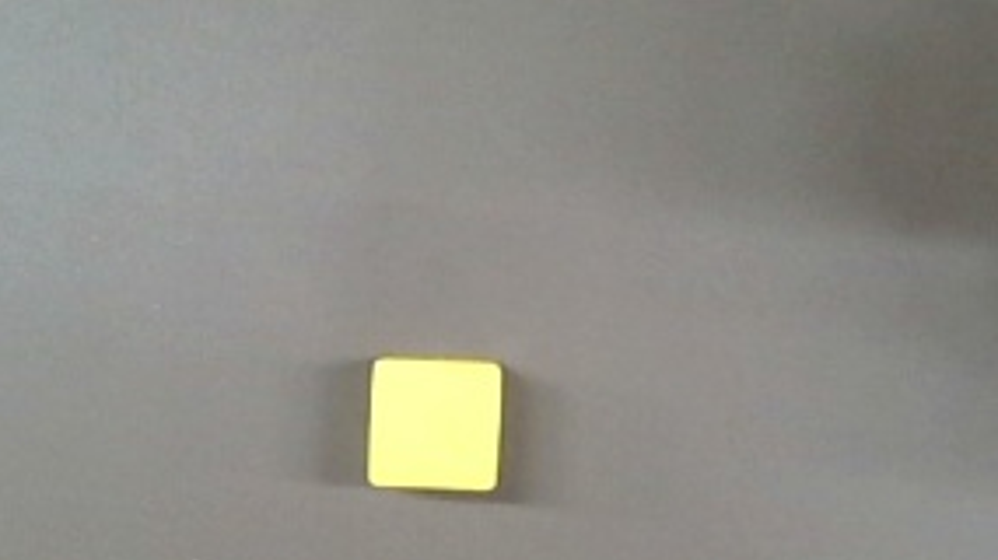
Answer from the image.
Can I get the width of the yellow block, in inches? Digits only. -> 1.9
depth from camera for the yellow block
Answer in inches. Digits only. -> 20.6
